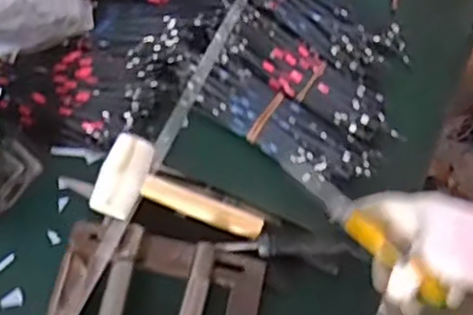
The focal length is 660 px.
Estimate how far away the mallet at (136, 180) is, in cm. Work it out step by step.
Opposite edges: (100, 168), (262, 229)
Physical size ≈ 17.9 cm
Apparent size = √((262 − 100)² + (229 − 168)²) = 173 px
Depth = focal length × physical size / apparent size = 660 × 17.9 / 173 = 68.3 cm
